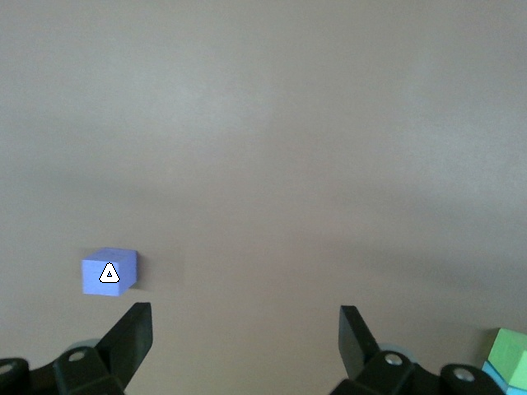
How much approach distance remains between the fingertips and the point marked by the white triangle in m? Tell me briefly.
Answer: Roughly 0.33 m ahead of the tips.
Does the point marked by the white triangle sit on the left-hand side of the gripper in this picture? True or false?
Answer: True.
